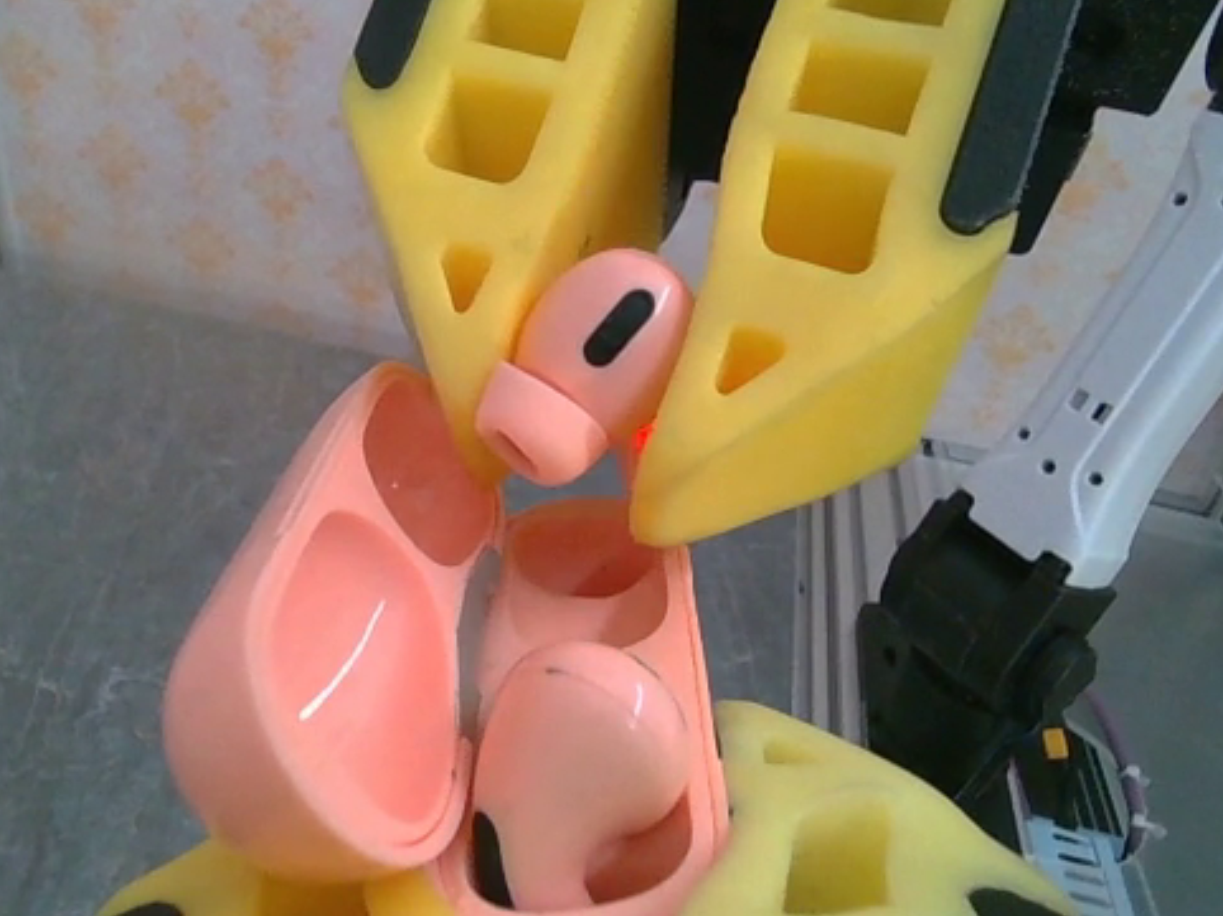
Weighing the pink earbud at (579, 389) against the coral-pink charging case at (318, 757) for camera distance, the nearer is the coral-pink charging case.
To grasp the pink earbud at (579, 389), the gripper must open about 0.014 metres.
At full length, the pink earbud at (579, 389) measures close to 0.022 metres.
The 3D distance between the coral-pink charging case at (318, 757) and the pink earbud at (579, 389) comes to 0.039 metres.
